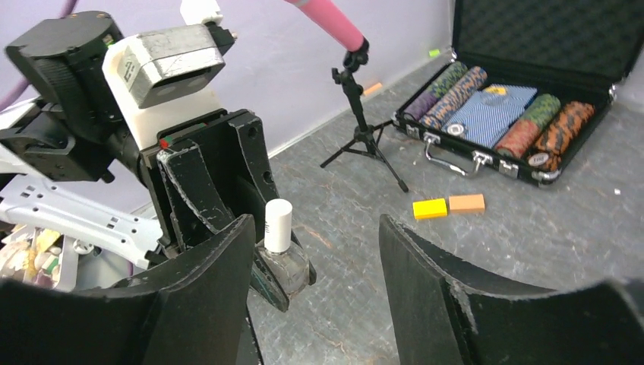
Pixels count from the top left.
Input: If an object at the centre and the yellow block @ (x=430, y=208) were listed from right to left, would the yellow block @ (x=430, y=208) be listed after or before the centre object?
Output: before
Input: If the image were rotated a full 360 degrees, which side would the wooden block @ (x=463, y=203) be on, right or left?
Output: right
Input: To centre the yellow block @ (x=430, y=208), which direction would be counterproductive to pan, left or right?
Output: left
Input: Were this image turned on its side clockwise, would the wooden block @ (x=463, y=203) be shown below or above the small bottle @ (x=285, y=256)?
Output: below
